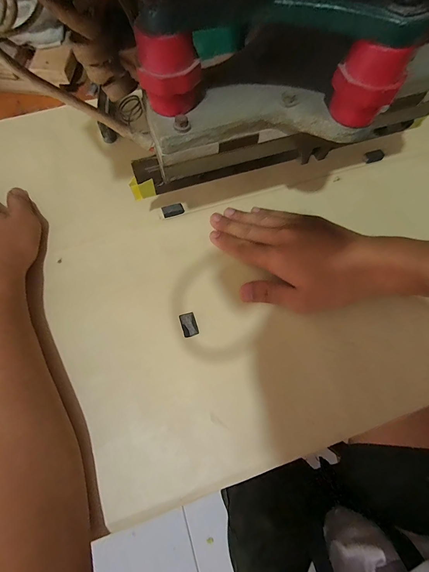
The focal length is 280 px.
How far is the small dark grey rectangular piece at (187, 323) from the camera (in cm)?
27.3
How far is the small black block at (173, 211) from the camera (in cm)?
31.8
